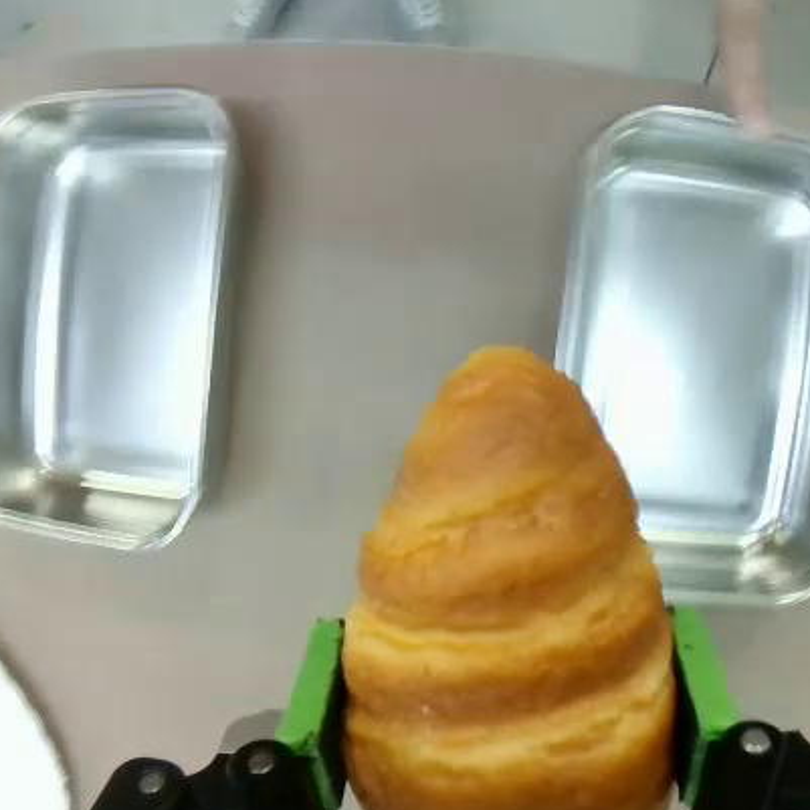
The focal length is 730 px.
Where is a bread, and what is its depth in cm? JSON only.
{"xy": [510, 627], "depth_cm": 11.6}
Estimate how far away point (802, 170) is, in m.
0.269
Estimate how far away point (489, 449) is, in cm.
11.9
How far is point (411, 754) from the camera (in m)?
0.116
